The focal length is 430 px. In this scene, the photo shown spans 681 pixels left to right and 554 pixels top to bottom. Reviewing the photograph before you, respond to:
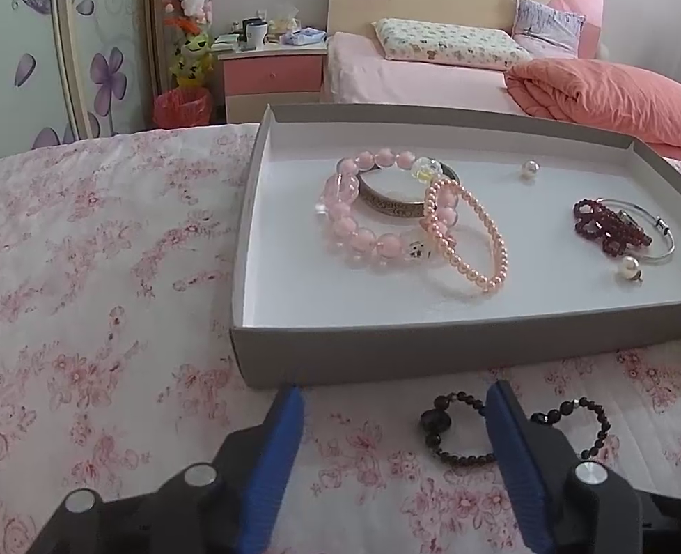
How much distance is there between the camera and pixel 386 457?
0.468 ft

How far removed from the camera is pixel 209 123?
1929 millimetres

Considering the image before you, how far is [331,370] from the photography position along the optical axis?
0.15 m

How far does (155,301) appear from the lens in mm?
195

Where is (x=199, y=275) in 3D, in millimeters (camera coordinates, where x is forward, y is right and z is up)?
(209, -72, 1)

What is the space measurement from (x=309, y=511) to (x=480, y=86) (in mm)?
1580

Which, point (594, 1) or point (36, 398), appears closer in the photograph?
point (36, 398)

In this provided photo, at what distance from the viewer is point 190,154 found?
1.007 feet

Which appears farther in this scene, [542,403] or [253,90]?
[253,90]

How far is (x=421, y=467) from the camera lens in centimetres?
13.9

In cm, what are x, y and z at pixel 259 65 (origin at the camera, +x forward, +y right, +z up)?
(168.1, -37.4, 91.4)

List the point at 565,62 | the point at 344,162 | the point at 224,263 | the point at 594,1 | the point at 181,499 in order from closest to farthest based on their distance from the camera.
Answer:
the point at 181,499 → the point at 224,263 → the point at 344,162 → the point at 565,62 → the point at 594,1

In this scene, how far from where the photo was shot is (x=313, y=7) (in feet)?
5.98

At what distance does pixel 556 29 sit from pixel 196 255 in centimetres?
228.2

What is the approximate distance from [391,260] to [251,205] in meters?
0.08

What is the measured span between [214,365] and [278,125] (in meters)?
0.19

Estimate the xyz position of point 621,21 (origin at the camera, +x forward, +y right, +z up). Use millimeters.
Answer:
(1837, 1637, 1589)

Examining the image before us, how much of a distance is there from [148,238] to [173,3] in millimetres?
1923

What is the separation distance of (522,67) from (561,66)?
220 millimetres

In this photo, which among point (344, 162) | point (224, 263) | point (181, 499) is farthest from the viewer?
point (344, 162)

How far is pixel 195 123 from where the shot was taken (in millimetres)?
1718

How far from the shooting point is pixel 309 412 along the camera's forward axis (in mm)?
156

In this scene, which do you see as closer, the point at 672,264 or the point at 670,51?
the point at 672,264
